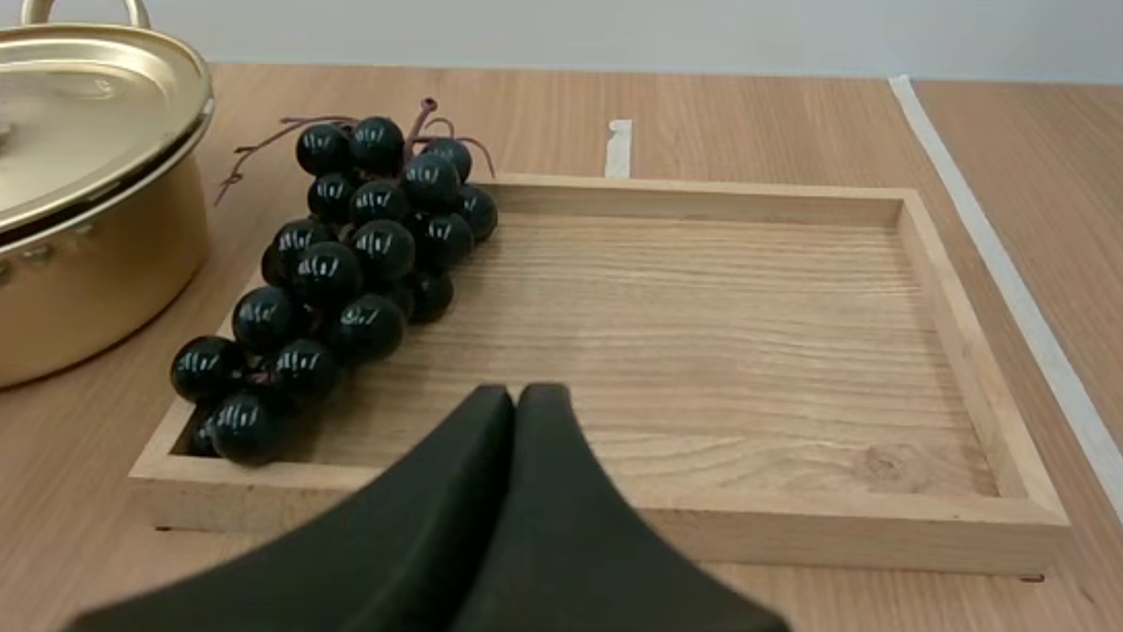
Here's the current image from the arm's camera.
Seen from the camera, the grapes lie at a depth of 23.9 cm.
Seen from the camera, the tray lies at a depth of 28.7 cm.
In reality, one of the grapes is 1.9 cm wide.
